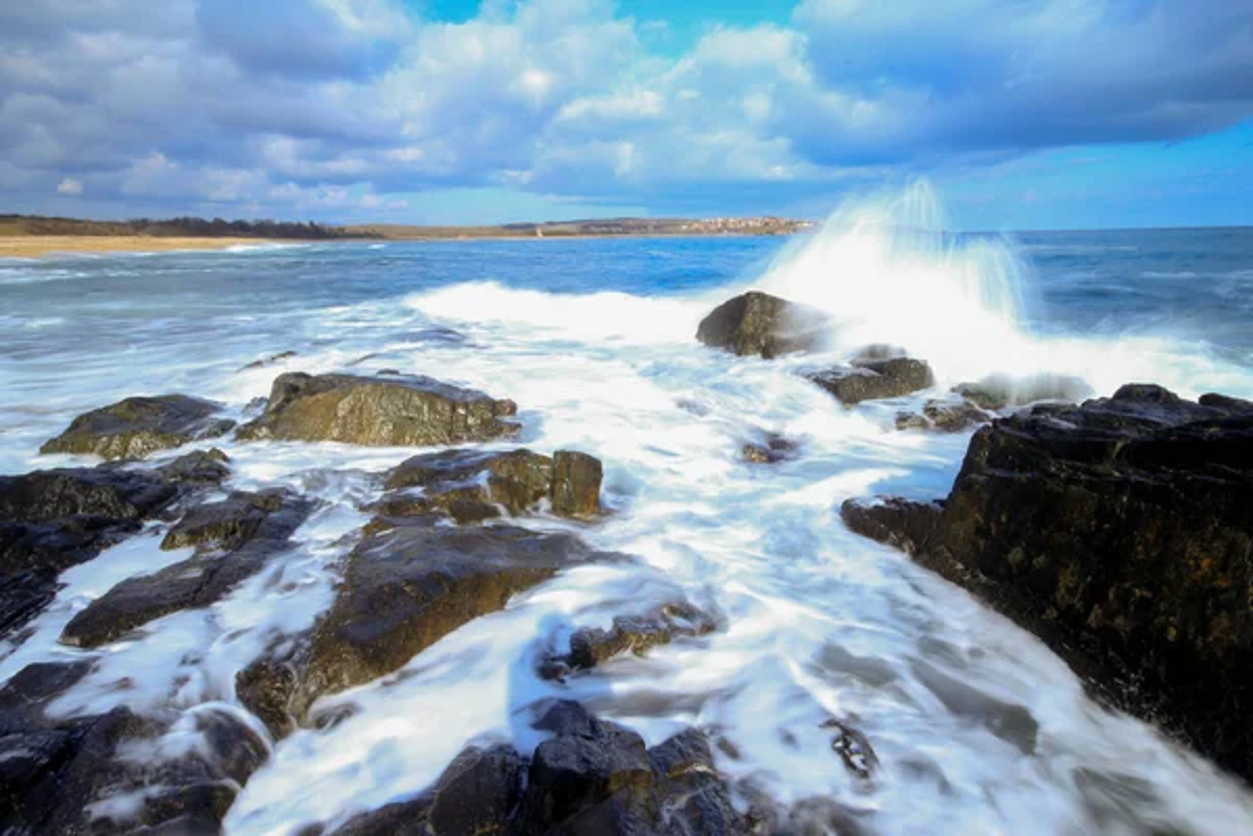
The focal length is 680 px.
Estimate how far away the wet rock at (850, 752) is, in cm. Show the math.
Opposite edges: (829, 718), (872, 775)
Real size ~ 31.7 cm
Size in the image = sqrt((872 - 829)**2 + (775 - 718)**2) = 71 px
Depth = focal length * real size / size in the image = 680 * 31.7 / 71 = 303.6 cm
